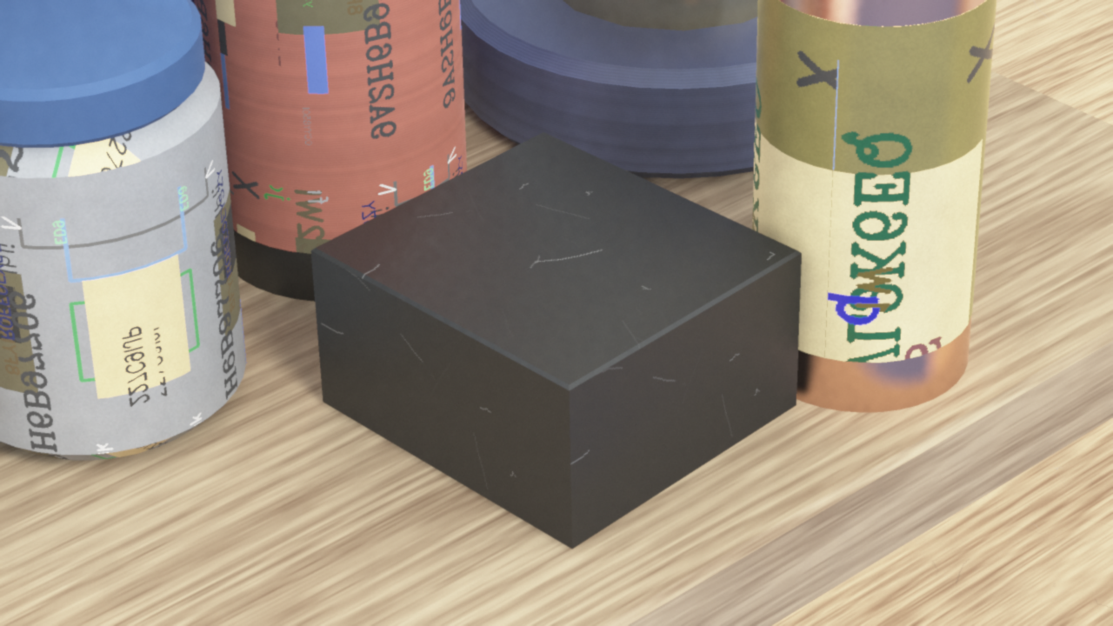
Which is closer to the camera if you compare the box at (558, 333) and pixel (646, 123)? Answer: box at (558, 333)
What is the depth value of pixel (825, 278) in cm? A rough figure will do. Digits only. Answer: 65
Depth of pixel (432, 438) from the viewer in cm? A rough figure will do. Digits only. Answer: 65
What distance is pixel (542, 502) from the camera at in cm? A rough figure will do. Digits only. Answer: 63
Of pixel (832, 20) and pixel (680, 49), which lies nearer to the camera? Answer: pixel (832, 20)
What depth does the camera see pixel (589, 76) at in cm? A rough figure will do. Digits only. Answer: 75
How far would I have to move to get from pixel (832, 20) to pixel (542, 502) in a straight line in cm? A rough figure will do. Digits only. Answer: 13
